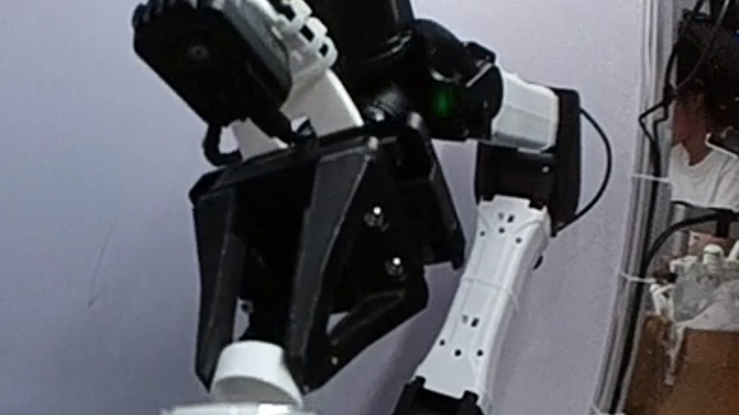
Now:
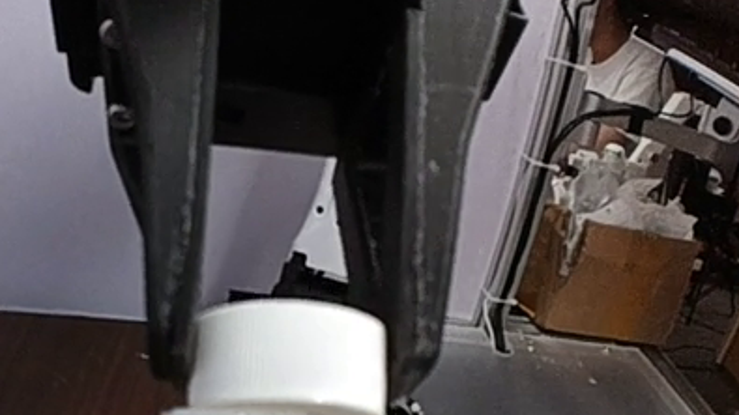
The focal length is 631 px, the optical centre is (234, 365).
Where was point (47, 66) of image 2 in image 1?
[176, 216]
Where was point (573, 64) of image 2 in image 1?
[657, 178]
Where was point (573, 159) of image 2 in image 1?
[675, 266]
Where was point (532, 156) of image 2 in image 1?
[628, 272]
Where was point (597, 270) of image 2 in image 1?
[700, 375]
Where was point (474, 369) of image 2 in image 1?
out of view
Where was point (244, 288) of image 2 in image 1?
out of view
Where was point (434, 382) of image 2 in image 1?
out of view
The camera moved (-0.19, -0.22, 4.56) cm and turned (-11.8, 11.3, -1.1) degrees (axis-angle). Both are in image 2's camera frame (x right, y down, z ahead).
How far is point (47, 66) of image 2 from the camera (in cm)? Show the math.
In image 1: (176, 216)
Lens distortion: too large to triangulate
Estimated depth ≈ 57.5 cm
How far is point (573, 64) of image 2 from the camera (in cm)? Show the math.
In image 1: (657, 178)
Lens distortion: too large to triangulate
Estimated depth ≈ 54.2 cm
